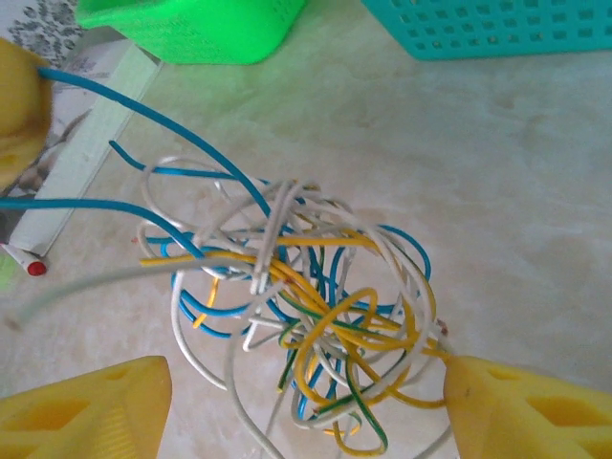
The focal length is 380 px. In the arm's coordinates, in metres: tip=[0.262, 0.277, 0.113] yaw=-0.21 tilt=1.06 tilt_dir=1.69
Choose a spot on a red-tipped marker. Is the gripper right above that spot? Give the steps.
Red-tipped marker: pixel (23, 258)
Spot straight below the gripper: (420, 406)
Gap right in the image ≈ -0.384 m
Gap up in the image ≈ 0.156 m
Image right, in the arm's axes = (cos(yaw), sin(yaw)) = (cos(-0.21), sin(-0.21)) = (0.978, -0.208)
Image up, in the arm's axes = (-sin(yaw), cos(yaw)) = (0.208, 0.978)
Move = gap right × image right + gap up × image up = -0.384 × (0.978, -0.208) + 0.156 × (0.208, 0.978) = (-0.343, 0.232) m
Target = tip + move = (0.262, 0.277) + (-0.343, 0.232) = (-0.081, 0.509) m
Length of the move = √((-0.343)² + 0.232²) = 0.414 m
Lined up (within 0.02 m)? 0.414 ≥ 0.02, so no
